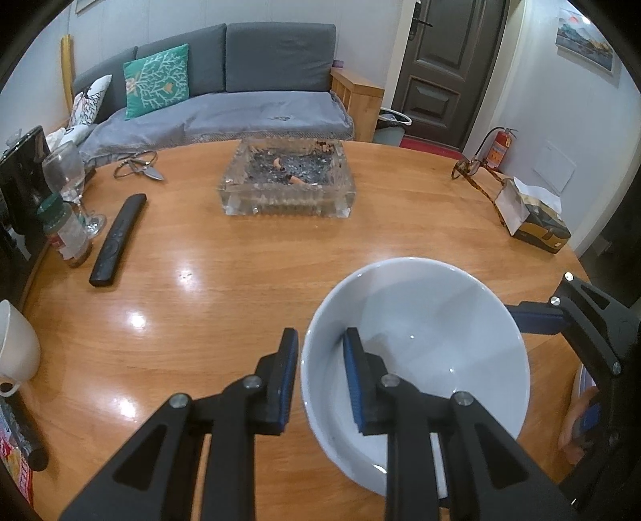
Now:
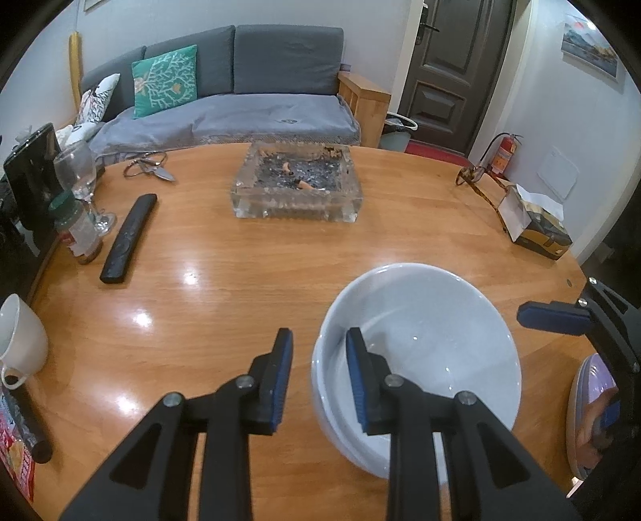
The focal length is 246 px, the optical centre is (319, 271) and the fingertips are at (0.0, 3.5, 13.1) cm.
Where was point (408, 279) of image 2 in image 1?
[405, 274]
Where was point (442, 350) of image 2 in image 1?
[442, 347]
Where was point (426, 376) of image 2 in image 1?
[423, 376]
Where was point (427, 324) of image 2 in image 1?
[426, 321]
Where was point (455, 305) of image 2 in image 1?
[455, 298]
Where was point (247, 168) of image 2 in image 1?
[237, 165]
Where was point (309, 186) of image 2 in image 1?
[300, 182]
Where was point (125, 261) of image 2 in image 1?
[114, 263]
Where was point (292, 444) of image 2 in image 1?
[286, 451]
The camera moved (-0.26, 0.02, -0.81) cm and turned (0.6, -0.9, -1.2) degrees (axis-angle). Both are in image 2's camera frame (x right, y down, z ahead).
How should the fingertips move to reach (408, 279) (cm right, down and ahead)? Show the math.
In image 1: (405, 274)
Lens distortion: small
Corrected for the turn = (405, 274) rotated by (-0.6, 0.9, 1.2) degrees = (409, 278)
Shift in x = 409 − 408 = 1 px, too small to triangulate
Depth ≈ 12.8 cm
Right of the camera ≈ 4.8 cm
Down from the camera ≈ 0.4 cm
From the fingertips = (right, down, depth) − fingertips = (4.8, 0.4, 12.8) − (0.0, 3.5, 13.1) = (4.8, -3.1, -0.3) cm
Between the fingers? no
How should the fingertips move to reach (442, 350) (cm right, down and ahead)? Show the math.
In image 1: (442, 347)
Lens distortion: too large to triangulate
Depth ≈ 14.0 cm
Right of the camera ≈ 8.0 cm
Down from the camera ≈ 5.1 cm
From the fingertips = (right, down, depth) − fingertips = (8.0, 5.1, 14.0) − (0.0, 3.5, 13.1) = (8.0, 1.6, 0.9) cm
Between the fingers? no
